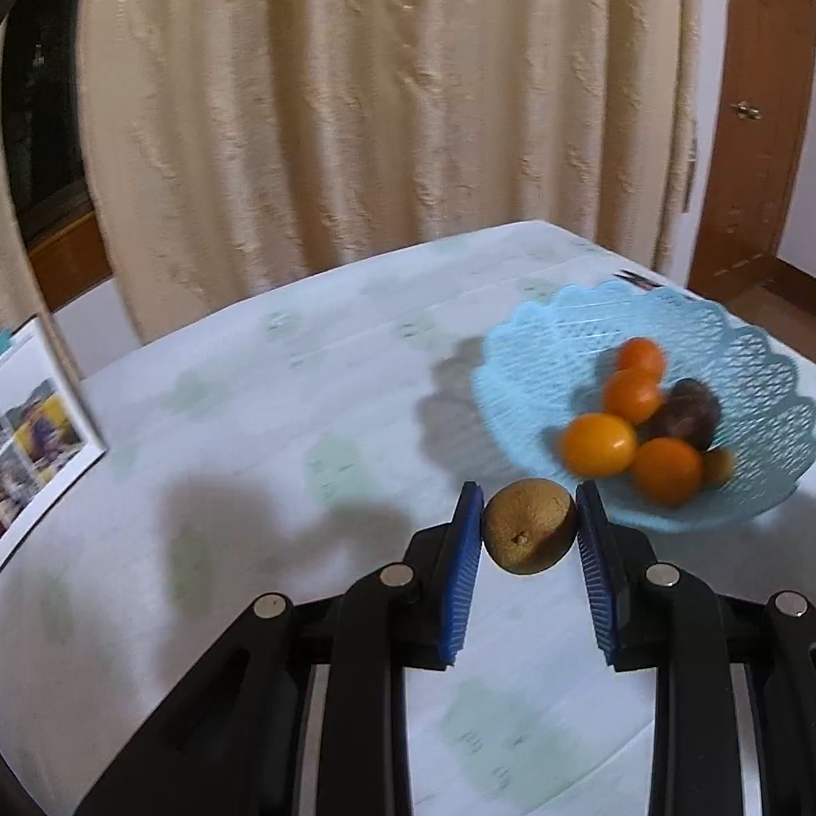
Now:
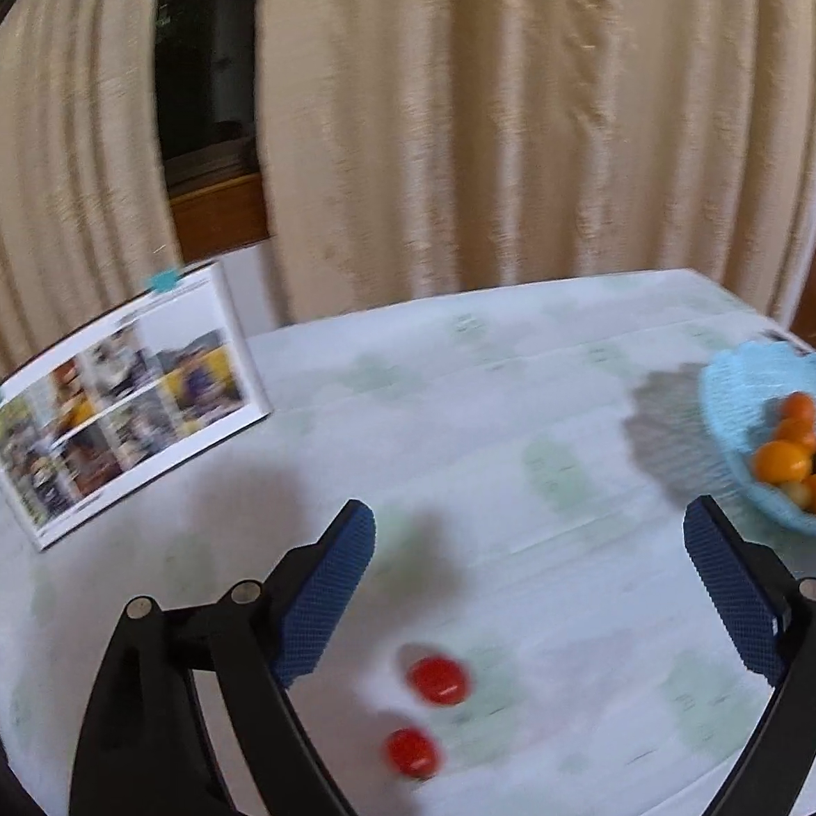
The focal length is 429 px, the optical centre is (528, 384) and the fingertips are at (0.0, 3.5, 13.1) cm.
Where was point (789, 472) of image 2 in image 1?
[606, 445]
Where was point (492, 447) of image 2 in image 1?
[280, 451]
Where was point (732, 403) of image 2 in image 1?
[551, 362]
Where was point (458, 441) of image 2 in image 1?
[250, 449]
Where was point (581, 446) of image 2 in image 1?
[366, 440]
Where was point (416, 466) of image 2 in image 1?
[211, 482]
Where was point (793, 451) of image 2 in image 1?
[609, 422]
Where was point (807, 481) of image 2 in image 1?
[635, 453]
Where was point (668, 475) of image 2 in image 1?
[461, 462]
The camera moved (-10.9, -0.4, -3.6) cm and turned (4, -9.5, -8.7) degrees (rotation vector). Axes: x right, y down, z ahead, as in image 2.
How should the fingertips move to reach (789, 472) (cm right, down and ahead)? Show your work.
In image 1: (606, 445)
Lens distortion: too large to triangulate
Depth by eye ≈ 25.5 cm
Right of the camera ≈ 18.2 cm
Down from the camera ≈ 6.1 cm
Offset = (right, down, depth) - fingertips = (18.2, 6.1, 25.5) - (0.0, 3.5, 13.1) = (18.2, 2.6, 12.4) cm
Between the fingers? no
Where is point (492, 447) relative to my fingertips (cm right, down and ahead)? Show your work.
In image 1: (280, 451)
Lens distortion: too large to triangulate
Depth by eye ≈ 31.7 cm
Right of the camera = (x - centre x) * depth / focal length = (492 - 528) * 31.7 / 429 = -2.7 cm
Down from the camera = (y - centre y) * depth / focal length = (447 - 384) * 31.7 / 429 = 4.7 cm
Offset = (right, down, depth) - fingertips = (-2.7, 4.7, 31.7) - (0.0, 3.5, 13.1) = (-2.7, 1.2, 18.6) cm
Between the fingers? no
